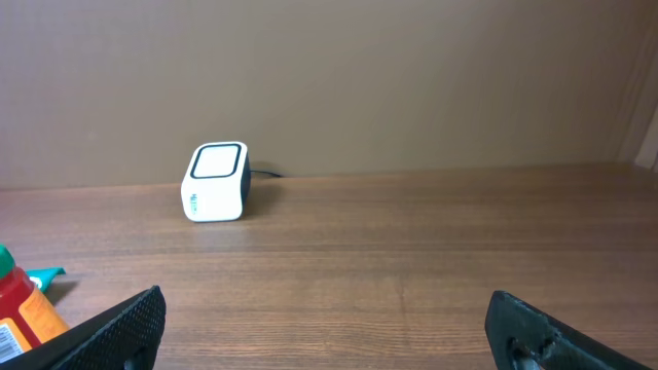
Input: If the pale green packet located at column 42, row 276 were pushed a little toward the right edge of the frame, would it get farther from the centre?
a: no b: yes
Output: a: no
Input: If the two objects were actually the same size, which would look smaller in the image, the red bottle located at column 33, row 324 or the pale green packet located at column 42, row 276?
a: the pale green packet b: the red bottle
Output: a: the pale green packet
Input: Would `dist(the red bottle located at column 33, row 324) < dist(the pale green packet located at column 42, row 276)` evaluate to true, with dist measured from the camera?
a: no b: yes
Output: b: yes
